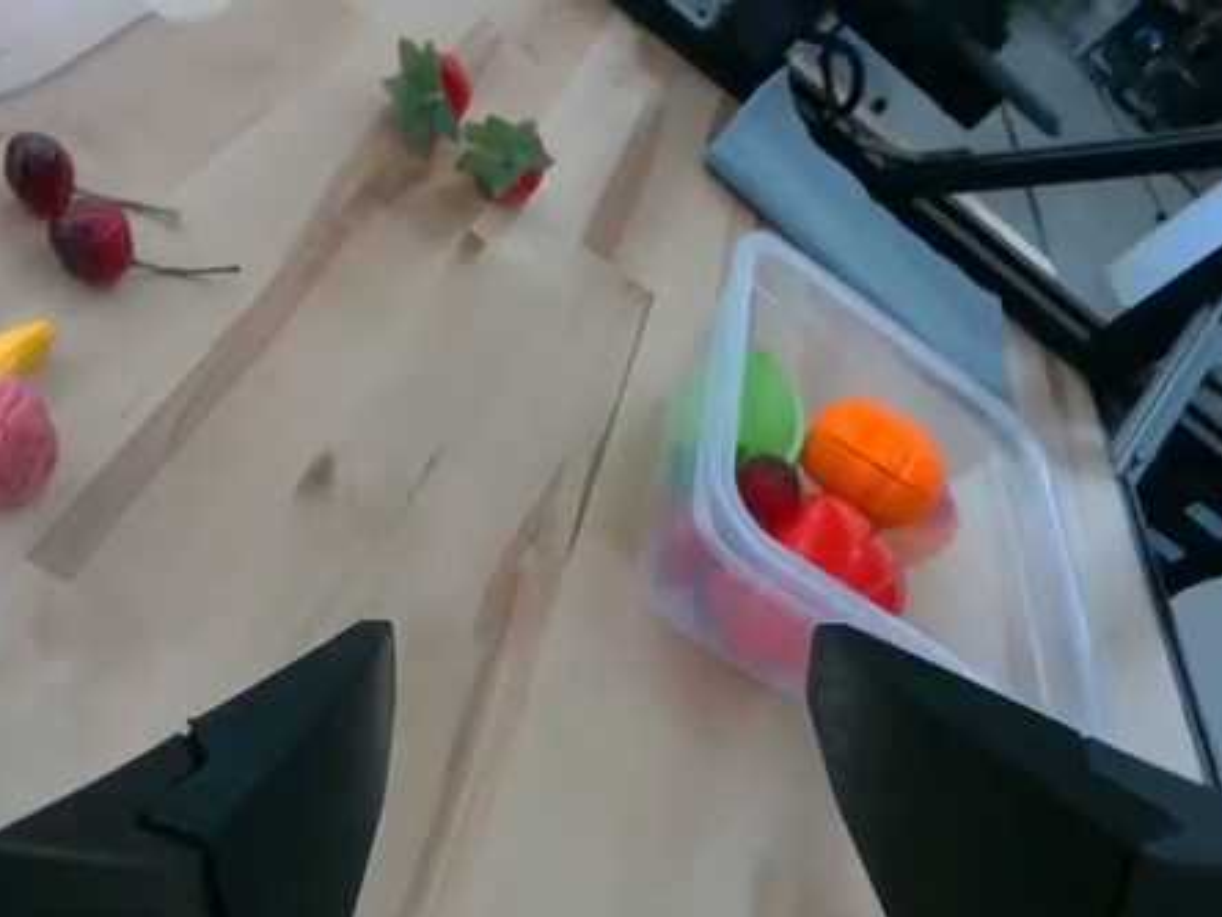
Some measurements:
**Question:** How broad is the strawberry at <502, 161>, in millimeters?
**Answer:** 36

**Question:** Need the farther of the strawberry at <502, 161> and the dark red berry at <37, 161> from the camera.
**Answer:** strawberry

